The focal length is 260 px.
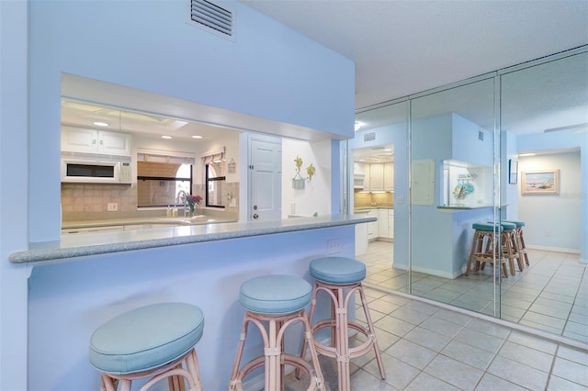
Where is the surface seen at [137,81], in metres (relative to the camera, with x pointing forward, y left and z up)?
(1.23, 0.75, 0.55)

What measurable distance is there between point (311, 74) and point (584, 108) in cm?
256

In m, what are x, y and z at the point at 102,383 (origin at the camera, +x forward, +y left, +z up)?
(0.93, 0.69, -0.67)

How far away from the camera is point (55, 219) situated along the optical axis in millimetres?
1059

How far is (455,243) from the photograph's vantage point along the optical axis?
3.68 meters

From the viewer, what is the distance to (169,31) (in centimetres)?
133

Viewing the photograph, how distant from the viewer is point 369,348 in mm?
1686

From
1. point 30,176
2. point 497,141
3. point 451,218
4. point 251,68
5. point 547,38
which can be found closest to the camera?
point 30,176

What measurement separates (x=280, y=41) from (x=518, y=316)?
3372 mm

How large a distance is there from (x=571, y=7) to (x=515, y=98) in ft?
3.83

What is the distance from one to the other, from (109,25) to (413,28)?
1.88 m

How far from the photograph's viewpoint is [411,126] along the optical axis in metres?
3.40

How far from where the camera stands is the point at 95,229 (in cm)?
358

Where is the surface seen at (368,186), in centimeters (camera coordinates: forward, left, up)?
(682, -198, 23)

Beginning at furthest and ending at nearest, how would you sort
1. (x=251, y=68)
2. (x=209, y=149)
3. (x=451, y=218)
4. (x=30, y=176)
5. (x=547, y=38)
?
1. (x=209, y=149)
2. (x=451, y=218)
3. (x=547, y=38)
4. (x=251, y=68)
5. (x=30, y=176)

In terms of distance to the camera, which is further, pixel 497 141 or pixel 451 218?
pixel 451 218

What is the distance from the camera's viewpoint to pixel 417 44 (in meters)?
2.05

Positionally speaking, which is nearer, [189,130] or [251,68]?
[251,68]

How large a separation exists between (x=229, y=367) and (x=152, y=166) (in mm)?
4026

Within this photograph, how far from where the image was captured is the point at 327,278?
5.39ft

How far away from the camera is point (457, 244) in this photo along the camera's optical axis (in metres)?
3.71

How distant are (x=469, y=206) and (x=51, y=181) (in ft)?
13.7

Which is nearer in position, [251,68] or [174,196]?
[251,68]
